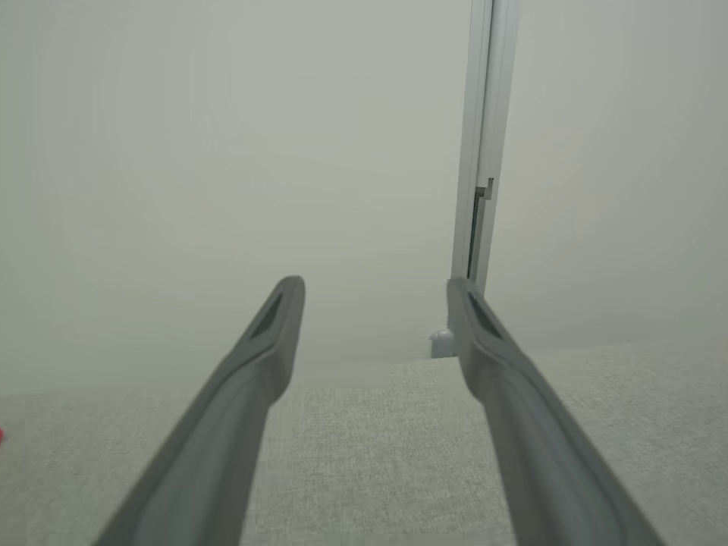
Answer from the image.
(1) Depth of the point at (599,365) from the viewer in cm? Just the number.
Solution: 33.6
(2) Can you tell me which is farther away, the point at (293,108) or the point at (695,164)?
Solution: point at (695,164)
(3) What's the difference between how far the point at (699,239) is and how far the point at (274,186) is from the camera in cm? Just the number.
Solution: 9.6
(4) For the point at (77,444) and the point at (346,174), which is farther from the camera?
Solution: point at (346,174)
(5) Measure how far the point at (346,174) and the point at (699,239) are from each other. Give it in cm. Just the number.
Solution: 65.9
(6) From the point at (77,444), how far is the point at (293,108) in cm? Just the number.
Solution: 43.2
